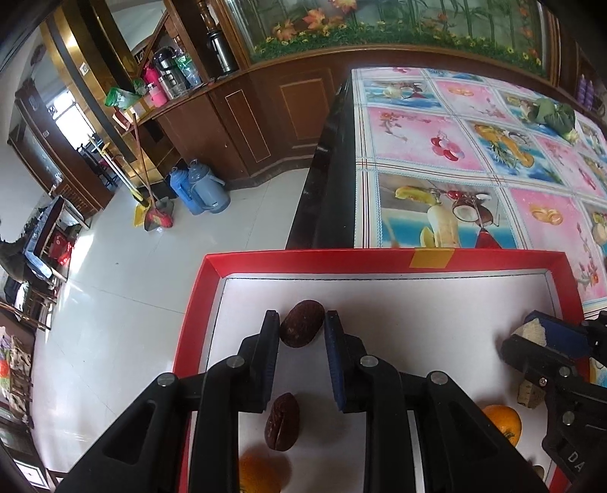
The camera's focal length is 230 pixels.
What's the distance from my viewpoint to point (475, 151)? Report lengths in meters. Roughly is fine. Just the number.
0.19
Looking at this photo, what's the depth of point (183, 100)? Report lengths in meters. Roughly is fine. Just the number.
0.92
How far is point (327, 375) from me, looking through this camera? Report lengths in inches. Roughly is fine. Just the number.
4
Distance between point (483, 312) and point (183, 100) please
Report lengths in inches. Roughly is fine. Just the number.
55
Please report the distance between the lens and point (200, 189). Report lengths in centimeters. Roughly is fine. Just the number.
129
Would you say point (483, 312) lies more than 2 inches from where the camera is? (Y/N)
Y
